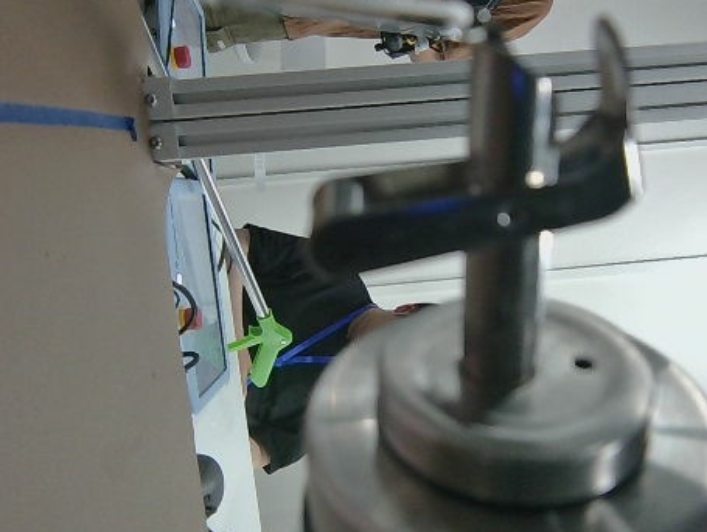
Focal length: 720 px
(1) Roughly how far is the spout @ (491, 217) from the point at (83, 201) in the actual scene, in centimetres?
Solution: About 36.2cm.
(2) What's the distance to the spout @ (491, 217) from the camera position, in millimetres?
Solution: Its depth is about 146mm.
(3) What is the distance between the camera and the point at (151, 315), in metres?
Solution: Somewhere near 0.564m.
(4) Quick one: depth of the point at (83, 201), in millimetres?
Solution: About 452mm from the camera.
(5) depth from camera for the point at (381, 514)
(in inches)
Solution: Approximately 5.5in.
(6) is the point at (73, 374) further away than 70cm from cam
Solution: No
